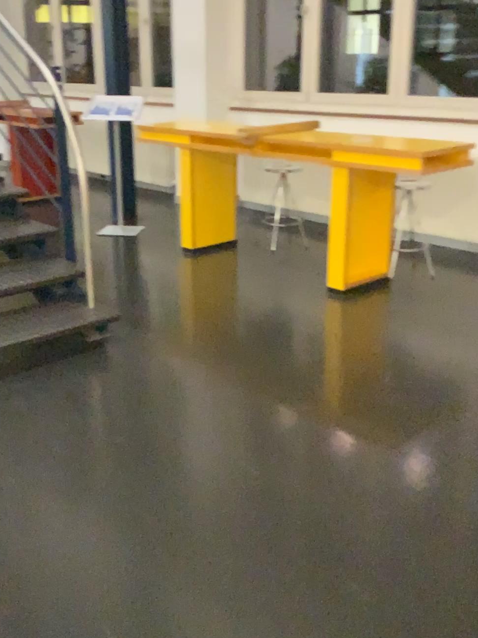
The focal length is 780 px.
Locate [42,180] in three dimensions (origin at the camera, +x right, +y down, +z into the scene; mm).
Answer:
(-1114, -782, 4333)

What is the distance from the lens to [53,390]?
3.37 metres

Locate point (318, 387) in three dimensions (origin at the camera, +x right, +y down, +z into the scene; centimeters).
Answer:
(34, 29, 339)

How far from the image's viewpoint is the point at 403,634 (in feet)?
6.57

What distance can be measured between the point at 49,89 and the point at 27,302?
1.08 meters

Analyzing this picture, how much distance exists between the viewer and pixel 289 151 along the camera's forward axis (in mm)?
4668

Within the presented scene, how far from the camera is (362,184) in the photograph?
15.1 ft

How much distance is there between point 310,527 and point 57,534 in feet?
2.56

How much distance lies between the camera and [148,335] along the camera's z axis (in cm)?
396

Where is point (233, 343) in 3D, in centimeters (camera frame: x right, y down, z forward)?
(-3, 12, 386)

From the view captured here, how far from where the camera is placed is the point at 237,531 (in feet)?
7.88

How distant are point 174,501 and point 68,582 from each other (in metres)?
0.49

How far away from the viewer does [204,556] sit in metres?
2.28

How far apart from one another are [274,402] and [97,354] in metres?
0.99

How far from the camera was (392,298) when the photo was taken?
4504 mm

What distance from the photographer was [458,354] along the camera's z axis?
3728mm

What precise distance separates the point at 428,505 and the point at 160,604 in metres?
0.95
